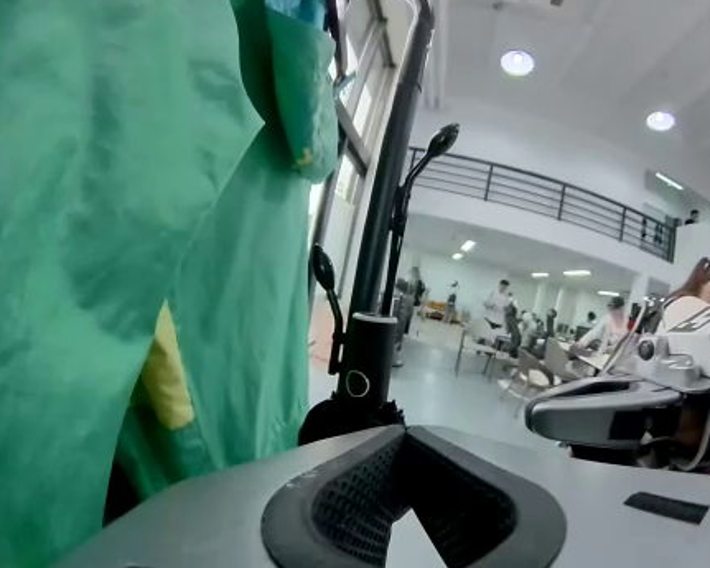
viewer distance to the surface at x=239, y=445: 22 cm
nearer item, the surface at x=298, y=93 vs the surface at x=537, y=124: the surface at x=298, y=93
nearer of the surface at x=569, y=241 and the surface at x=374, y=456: the surface at x=374, y=456
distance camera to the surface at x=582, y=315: 351 cm
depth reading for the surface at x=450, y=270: 438 cm
